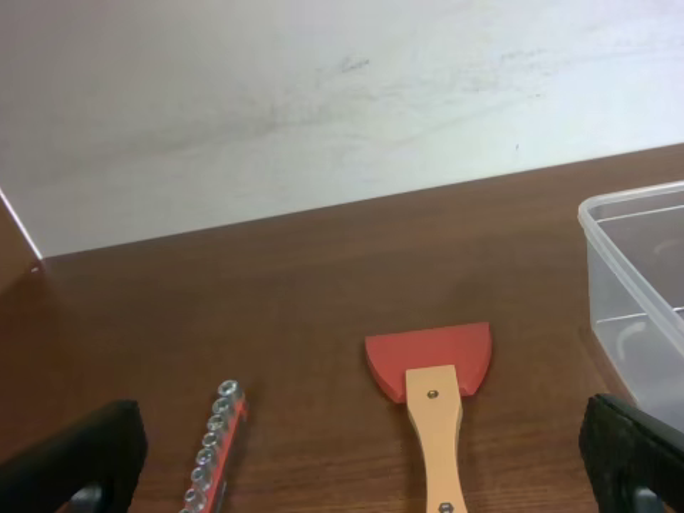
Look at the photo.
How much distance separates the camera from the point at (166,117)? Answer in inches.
23.7 inches
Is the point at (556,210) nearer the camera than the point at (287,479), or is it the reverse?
The point at (287,479)
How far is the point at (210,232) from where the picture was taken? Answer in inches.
25.7 inches
